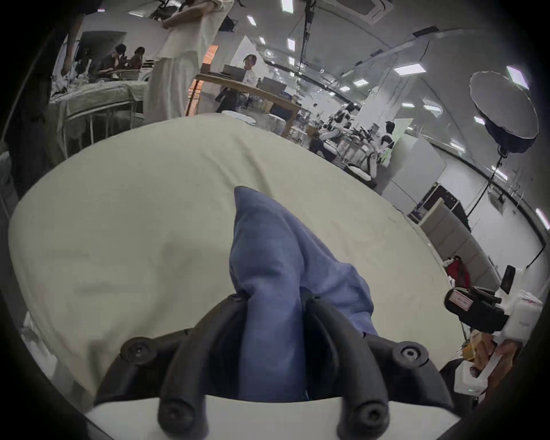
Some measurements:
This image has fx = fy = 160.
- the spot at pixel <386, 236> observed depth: 20.0 inches
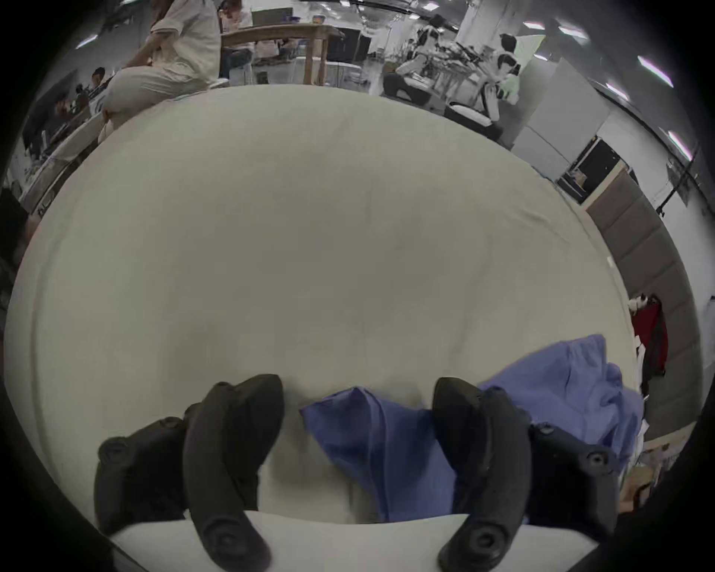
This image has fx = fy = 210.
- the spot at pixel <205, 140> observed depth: 7.5 inches
